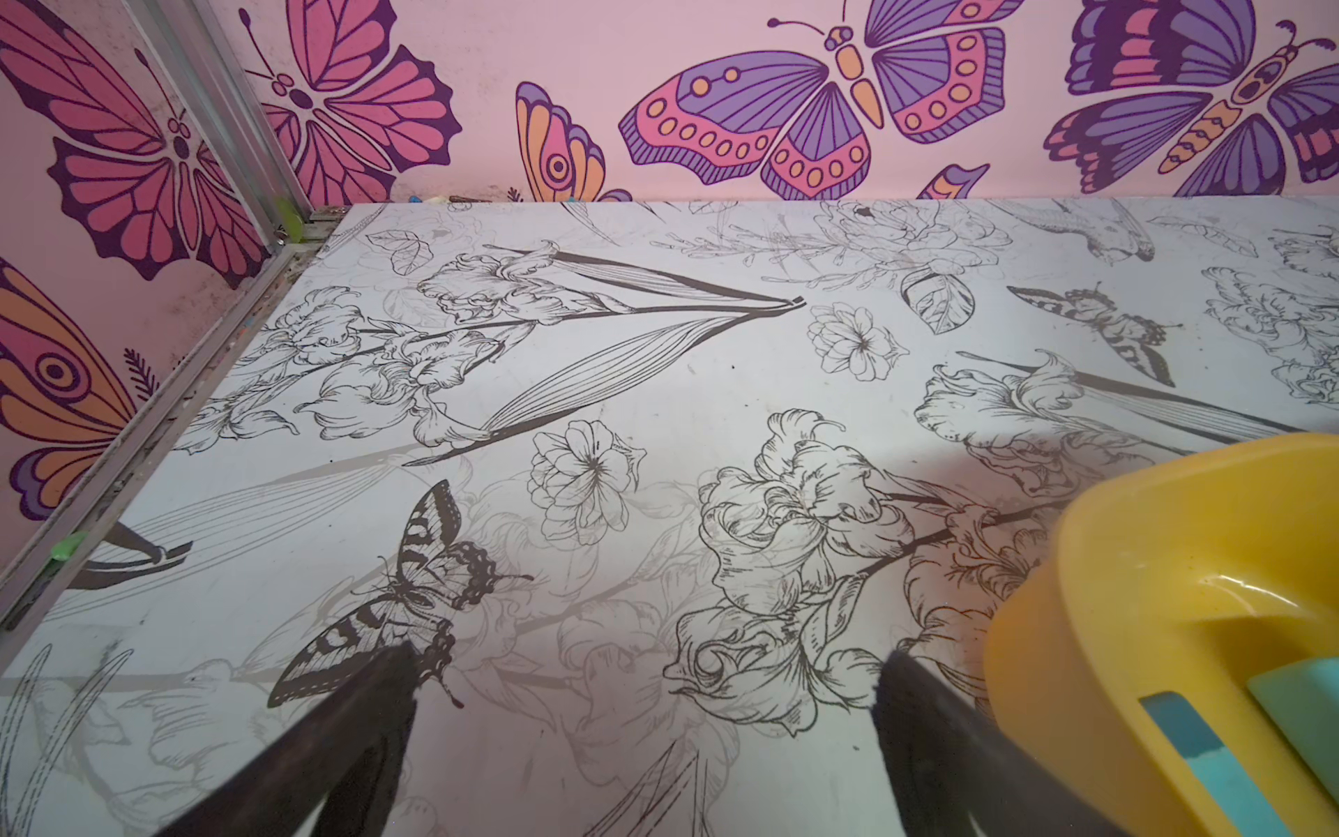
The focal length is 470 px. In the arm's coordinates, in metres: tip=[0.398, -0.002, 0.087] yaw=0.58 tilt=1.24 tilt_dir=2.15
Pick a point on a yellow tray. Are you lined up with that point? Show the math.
Yellow tray: pixel (1183, 594)
Going straight down, the gripper lands at: (656, 761)
Offset right in the picture ≈ 0.205 m
Offset up in the picture ≈ 0.048 m
Picture right, in the arm's axes = (cos(yaw), sin(yaw)) = (cos(0.58), sin(0.58)) = (0.836, 0.548)
Picture up, in the arm's axes = (-sin(yaw), cos(yaw)) = (-0.548, 0.836)
Move = offset right × picture right + offset up × picture up = 0.205 × (0.836, 0.548) + 0.048 × (-0.548, 0.836) = (0.145, 0.152) m
Goal = tip + move = (0.398, -0.002) + (0.145, 0.152) = (0.543, 0.150) m
Distance to move = √(0.145² + 0.152²) = 0.210 m
Lined up (within 0.02 m)? 0.210 ≥ 0.02, so no
